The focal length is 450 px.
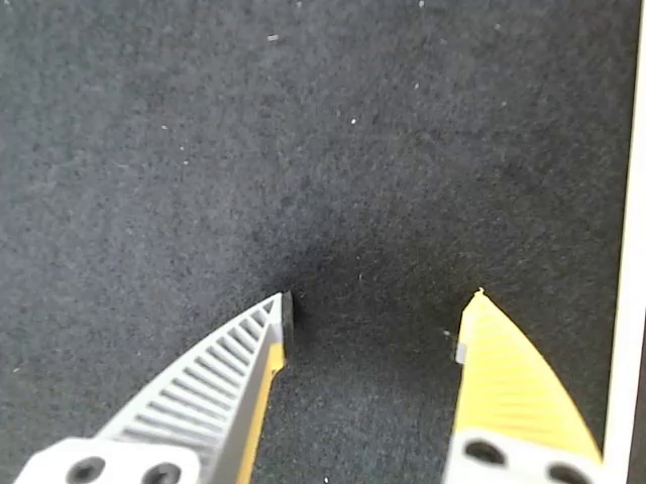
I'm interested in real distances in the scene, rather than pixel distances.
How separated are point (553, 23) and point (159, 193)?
0.135 metres

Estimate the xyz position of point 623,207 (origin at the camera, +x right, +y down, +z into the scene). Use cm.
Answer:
(9.3, -1.2, 14.1)

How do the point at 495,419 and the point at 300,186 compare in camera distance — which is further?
the point at 300,186

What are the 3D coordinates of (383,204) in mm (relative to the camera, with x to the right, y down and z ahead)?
(20, -13, 149)

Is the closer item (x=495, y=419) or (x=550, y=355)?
(x=495, y=419)

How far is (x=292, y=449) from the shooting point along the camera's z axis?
0.167 meters

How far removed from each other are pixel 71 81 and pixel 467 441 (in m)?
0.160

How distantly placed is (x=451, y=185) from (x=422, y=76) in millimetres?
35

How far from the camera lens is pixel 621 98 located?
13.6 centimetres

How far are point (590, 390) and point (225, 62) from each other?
0.161 meters

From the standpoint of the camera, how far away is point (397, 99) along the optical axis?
0.470 ft

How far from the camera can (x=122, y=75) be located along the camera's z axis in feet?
0.498

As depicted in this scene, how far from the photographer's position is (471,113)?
0.463ft

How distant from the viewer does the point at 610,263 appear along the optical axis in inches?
5.67

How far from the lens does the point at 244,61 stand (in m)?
0.146

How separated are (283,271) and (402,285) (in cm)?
4.1

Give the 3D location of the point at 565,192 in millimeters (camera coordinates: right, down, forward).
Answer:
(76, -17, 142)

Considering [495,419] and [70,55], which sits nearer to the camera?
[495,419]

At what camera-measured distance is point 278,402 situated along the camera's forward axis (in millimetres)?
165

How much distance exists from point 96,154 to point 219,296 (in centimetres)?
6.4

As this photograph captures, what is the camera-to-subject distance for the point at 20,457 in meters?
0.179
